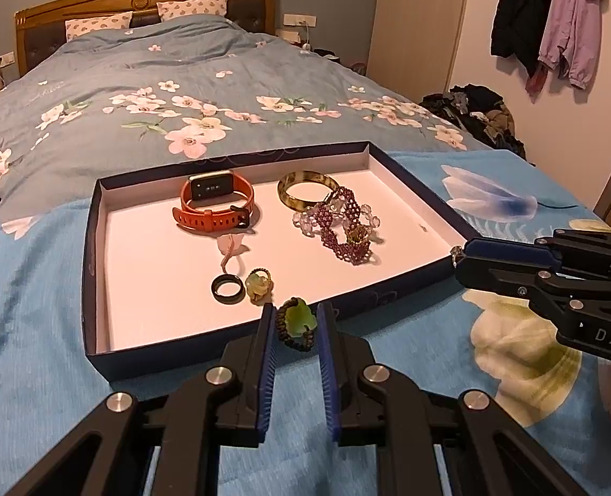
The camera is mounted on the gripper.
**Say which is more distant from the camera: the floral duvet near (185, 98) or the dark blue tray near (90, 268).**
the floral duvet

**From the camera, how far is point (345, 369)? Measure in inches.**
3.4 in

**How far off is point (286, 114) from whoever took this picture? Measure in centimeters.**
73.2 cm

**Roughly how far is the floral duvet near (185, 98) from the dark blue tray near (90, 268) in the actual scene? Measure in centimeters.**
66.1 cm

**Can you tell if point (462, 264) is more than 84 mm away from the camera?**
yes

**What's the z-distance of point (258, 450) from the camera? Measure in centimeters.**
14.5 cm

